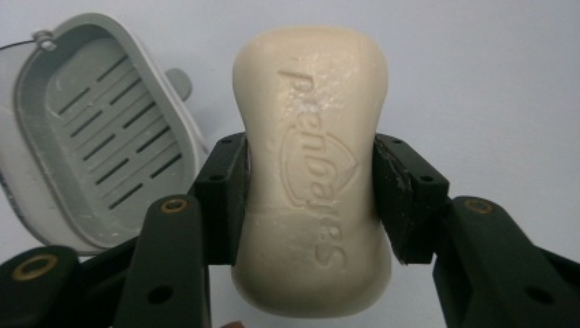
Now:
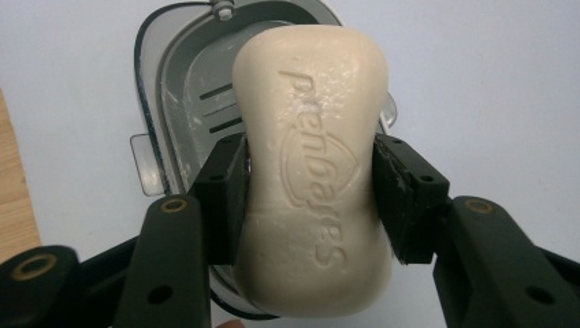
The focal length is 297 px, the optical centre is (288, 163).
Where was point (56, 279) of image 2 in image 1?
on the gripper
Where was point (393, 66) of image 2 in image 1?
[230, 52]
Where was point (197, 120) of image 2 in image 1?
[61, 133]
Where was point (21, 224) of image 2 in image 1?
out of view
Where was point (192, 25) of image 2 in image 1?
[29, 60]
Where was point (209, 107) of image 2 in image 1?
[68, 120]
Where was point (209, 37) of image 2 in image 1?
[50, 66]
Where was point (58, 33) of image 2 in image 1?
out of view
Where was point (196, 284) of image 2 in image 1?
on the gripper
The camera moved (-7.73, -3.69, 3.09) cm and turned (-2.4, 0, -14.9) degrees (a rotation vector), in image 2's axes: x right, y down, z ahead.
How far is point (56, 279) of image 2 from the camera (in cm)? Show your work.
In image 1: it moves with the camera, so can't triangulate
Estimated depth ≈ 5.2 cm
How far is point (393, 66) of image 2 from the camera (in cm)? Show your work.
In image 1: (230, 52)
Lens distortion: small
Without the rotation = (230, 52) rotated by (2.4, 0, 14.9) degrees = (262, 26)
Parallax in x = 262 − 393 = -131 px
Pixels from centre = 262 − 288 = -26 px
Depth = (focal length × move right − pixels from centre × move ahead) / parallax = (297 × (-7.73) − (-26) × 3.09) / (-131) = (-2295.81 − (-80.34)) / (-131) = -2215.47 / (-131) = 16.9 cm
